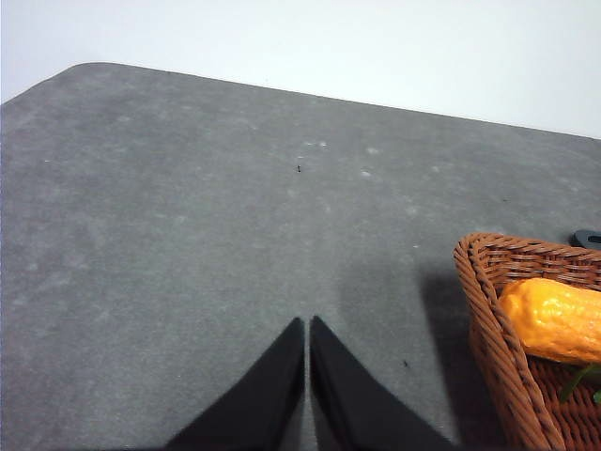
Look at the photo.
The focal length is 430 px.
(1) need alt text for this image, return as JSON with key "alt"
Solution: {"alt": "Dark grey tabletop with an orange item in a brown basket at the right edge and blurred gripper fingers at the bottom"}
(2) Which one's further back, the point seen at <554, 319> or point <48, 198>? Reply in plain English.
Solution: The farther one is point <48, 198>.
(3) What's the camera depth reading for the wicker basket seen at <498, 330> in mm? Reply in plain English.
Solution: About 216 millimetres.
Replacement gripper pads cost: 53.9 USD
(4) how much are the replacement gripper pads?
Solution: 53.9 USD
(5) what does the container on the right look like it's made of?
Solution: Brown woven wicker
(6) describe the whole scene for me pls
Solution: A mostly empty dark grey speckled surface fills the view, with a plain pale background behind it. At the right edge, a container is partly in frame with a shiny orange item and a bit of green inside. Dark blurry gripper fingers show at the bottom.
